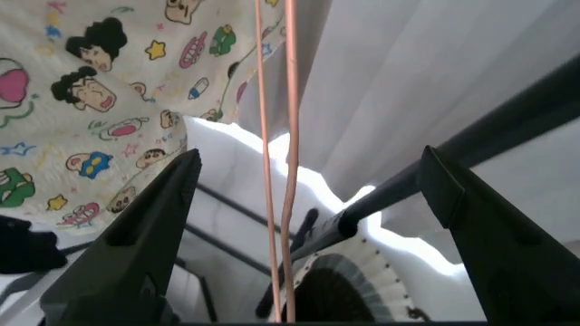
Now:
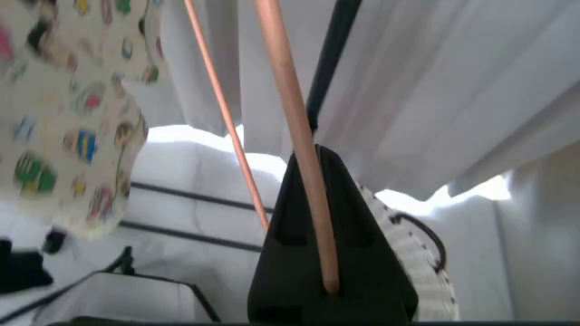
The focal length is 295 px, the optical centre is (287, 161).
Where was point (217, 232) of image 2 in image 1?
[230, 239]
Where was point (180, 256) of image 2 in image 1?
[190, 252]
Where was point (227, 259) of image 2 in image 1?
[233, 269]
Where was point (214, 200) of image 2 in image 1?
[237, 207]
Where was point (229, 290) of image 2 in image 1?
[225, 299]
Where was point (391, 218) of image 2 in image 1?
[408, 308]
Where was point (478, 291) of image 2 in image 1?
out of view
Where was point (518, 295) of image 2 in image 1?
out of view
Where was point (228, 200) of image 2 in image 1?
[251, 211]
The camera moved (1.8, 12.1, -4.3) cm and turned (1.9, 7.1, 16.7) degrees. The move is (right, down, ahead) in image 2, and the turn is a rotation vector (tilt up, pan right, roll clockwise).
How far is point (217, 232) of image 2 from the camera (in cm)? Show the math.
Same point in image 1: (230, 239)
Lens distortion: small
Without the rotation = (230, 239) rotated by (-1.9, -7.1, -16.7) degrees = (218, 271)
Parallax in y = 271 − 232 = 39 px
Pixels from centre = 271 − 161 = 110 px
Depth = (focal length × move down − pixels from centre × move ahead) / parallax = (295 × 12.1 − 110 × (-4.3)) / 39 = (3569.5 − (-473)) / 39 = 4042.5 / 39 = 103.7 cm
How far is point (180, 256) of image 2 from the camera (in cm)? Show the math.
Same point in image 1: (190, 252)
Lens distortion: small
Without the rotation = (190, 252) rotated by (-1.9, -7.1, -16.7) degrees = (181, 298)
Parallax in y = 298 − 256 = 42 px
Pixels from centre = 298 − 161 = 137 px
Depth = (focal length × move down − pixels from centre × move ahead) / parallax = (295 × 12.1 − 137 × (-4.3)) / 42 = (3569.5 − (-589.1)) / 42 = 4158.6 / 42 = 99.0 cm
